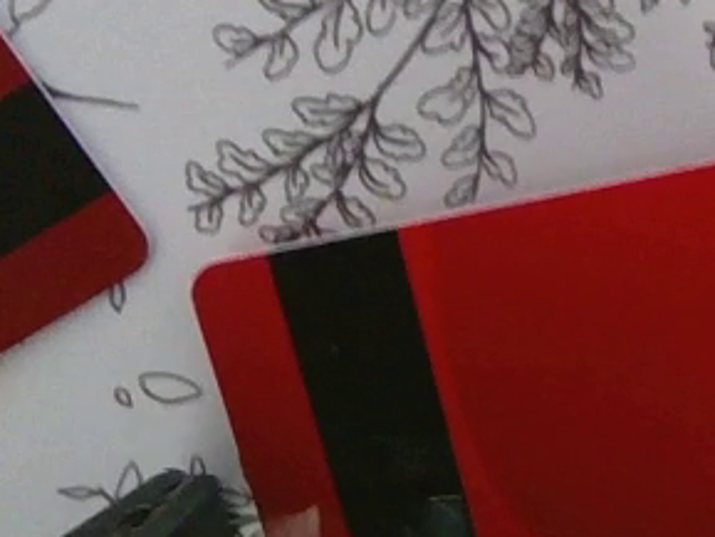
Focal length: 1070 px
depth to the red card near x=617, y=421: 3.7 in
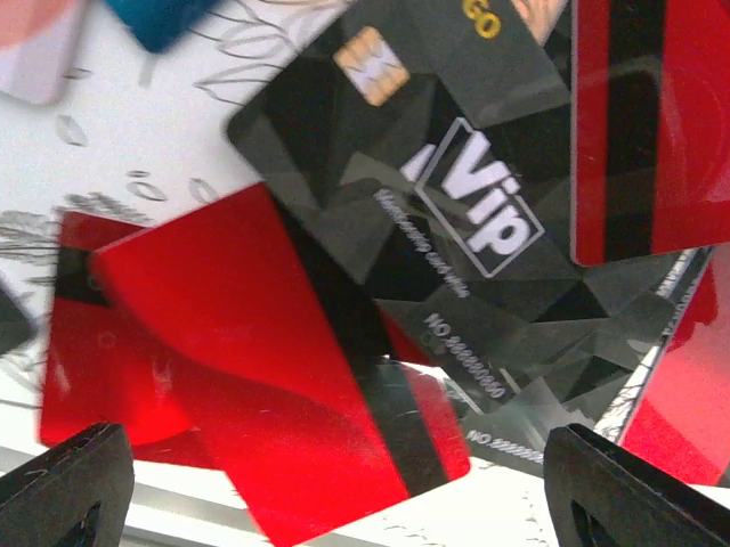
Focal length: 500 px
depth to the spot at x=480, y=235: 4.1 in
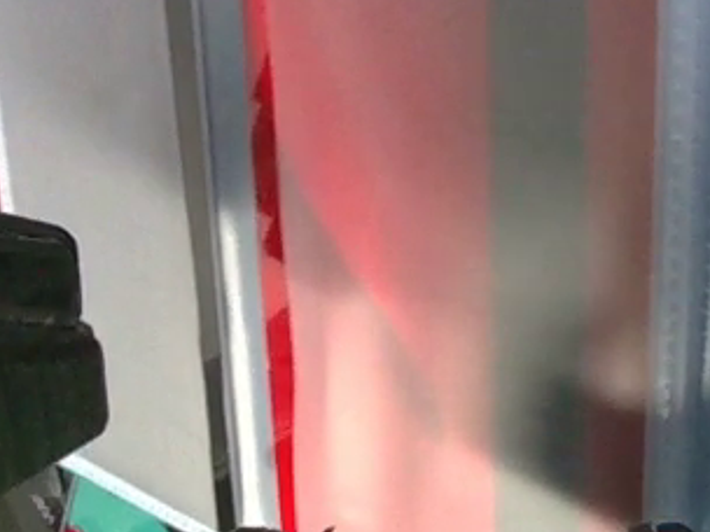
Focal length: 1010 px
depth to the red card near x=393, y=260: 4.3 in
